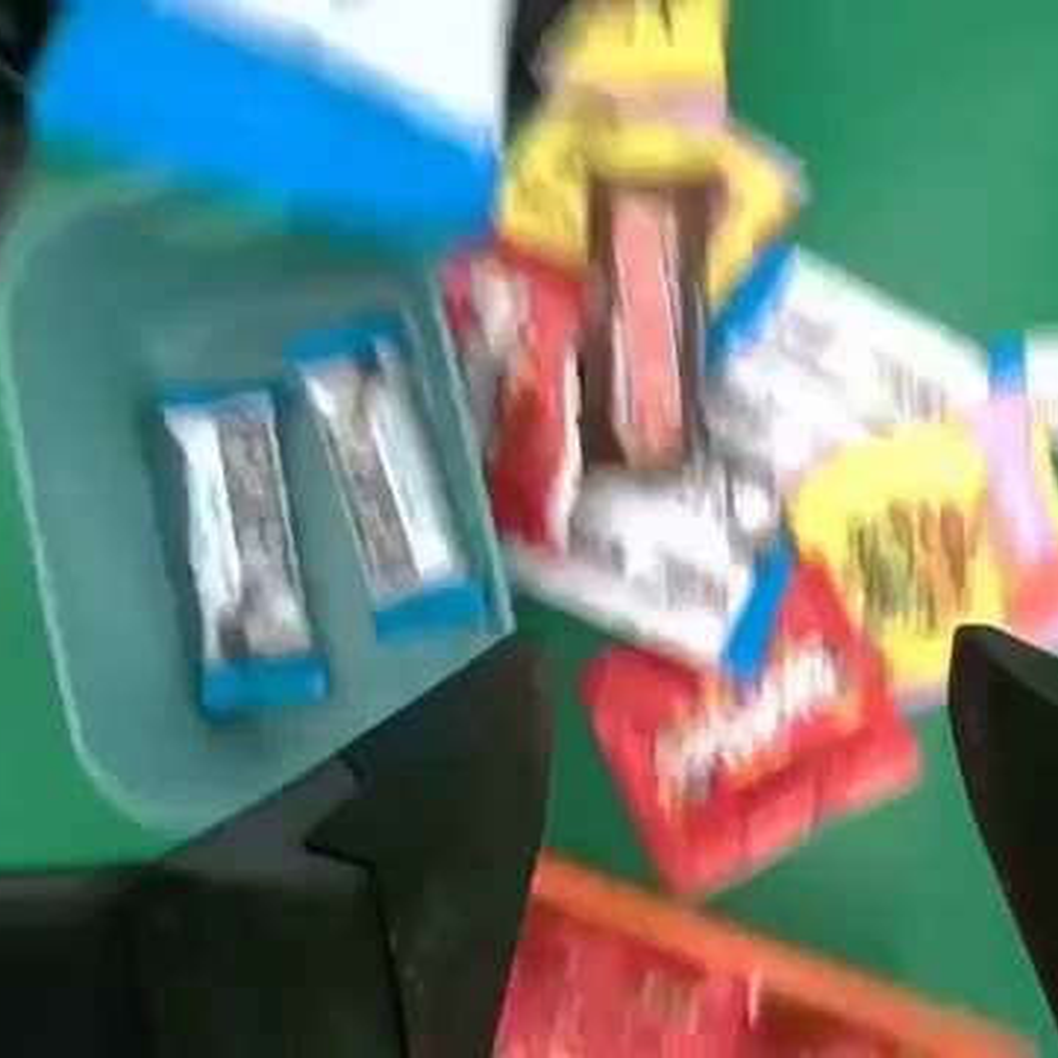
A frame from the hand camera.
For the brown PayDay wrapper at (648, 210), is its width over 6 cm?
No

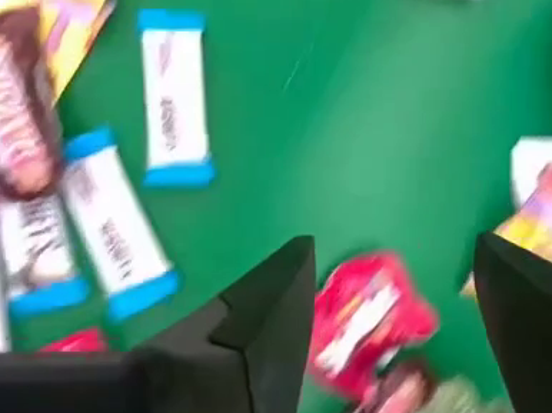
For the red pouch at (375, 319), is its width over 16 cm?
No

